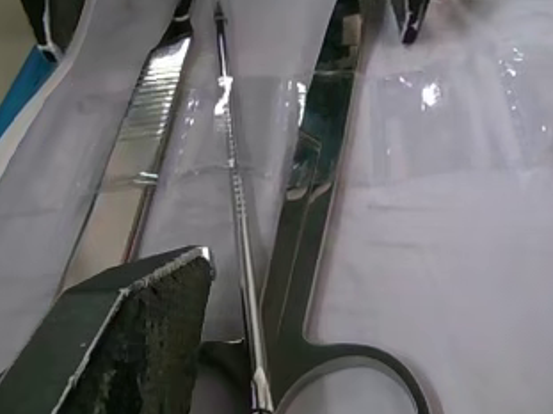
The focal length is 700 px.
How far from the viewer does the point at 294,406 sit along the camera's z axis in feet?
0.313

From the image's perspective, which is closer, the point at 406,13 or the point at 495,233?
the point at 495,233

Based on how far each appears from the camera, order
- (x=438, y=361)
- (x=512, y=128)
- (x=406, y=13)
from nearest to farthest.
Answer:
(x=438, y=361) → (x=512, y=128) → (x=406, y=13)

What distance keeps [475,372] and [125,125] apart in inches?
3.24

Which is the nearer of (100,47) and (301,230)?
(301,230)

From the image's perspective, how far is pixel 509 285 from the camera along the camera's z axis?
0.102 m

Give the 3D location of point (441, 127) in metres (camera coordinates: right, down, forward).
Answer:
(0.031, -0.015, 0.126)

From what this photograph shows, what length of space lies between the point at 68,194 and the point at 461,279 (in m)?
0.072

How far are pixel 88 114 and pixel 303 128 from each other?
4.5 cm

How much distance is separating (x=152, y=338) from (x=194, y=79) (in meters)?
0.079

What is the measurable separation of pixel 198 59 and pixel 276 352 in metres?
0.075

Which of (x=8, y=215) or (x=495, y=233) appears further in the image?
(x=8, y=215)

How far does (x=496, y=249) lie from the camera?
10.7 centimetres

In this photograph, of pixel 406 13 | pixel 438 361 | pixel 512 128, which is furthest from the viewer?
pixel 406 13

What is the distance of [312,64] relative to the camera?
145 millimetres

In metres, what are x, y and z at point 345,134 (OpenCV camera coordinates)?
(0.013, -0.014, 0.129)

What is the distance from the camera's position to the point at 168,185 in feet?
0.413

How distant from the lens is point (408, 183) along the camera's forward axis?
0.386 feet

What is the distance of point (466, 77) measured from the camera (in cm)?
13.4

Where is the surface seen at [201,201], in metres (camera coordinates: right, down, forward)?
(-0.012, -0.001, 0.122)

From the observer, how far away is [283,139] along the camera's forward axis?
130 mm

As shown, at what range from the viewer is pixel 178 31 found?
0.522 feet

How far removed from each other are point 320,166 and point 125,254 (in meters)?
0.036
